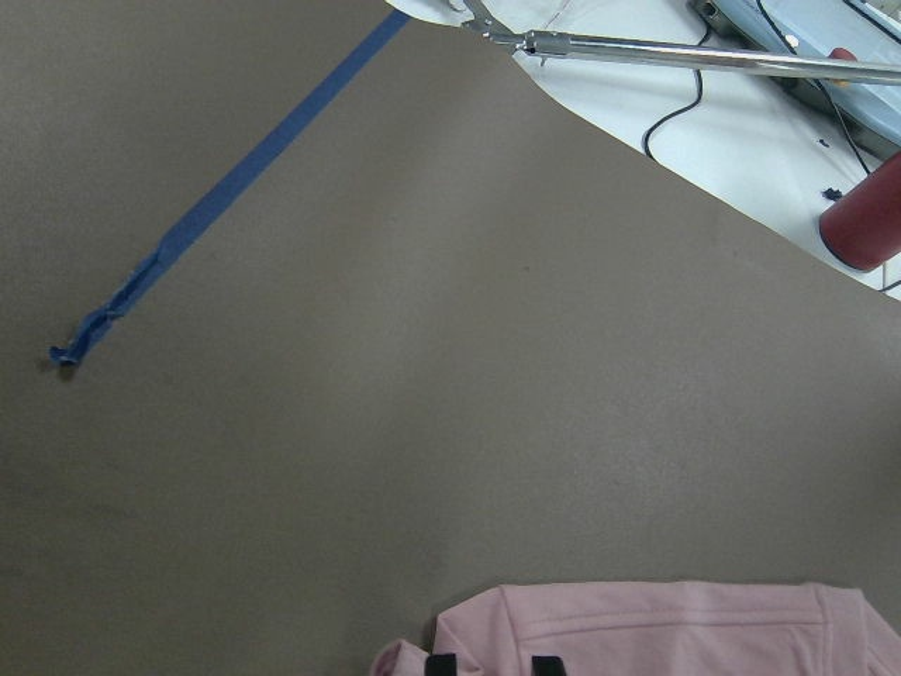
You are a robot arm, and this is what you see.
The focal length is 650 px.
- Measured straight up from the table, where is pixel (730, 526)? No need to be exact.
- 0 inches
